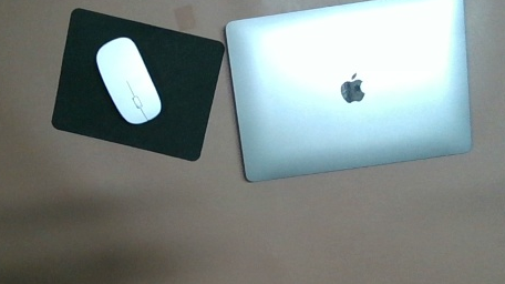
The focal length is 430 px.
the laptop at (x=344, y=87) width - 21 cm
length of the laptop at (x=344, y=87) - 30 cm
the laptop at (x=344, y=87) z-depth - 56 cm
